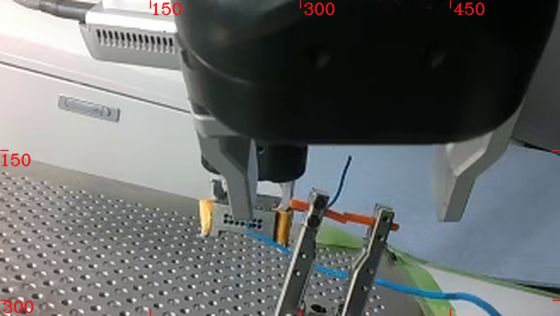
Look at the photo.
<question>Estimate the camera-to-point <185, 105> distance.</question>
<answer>1.085 m</answer>
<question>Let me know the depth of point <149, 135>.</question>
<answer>1.093 m</answer>
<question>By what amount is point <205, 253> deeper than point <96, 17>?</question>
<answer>0.247 m</answer>
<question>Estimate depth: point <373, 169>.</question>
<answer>0.931 m</answer>
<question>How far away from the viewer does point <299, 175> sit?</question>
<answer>0.356 m</answer>
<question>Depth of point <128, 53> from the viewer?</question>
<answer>0.272 m</answer>
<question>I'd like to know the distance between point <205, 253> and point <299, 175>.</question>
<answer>0.194 m</answer>
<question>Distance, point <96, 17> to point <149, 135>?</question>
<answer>0.851 m</answer>
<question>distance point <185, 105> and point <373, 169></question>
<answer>0.415 m</answer>
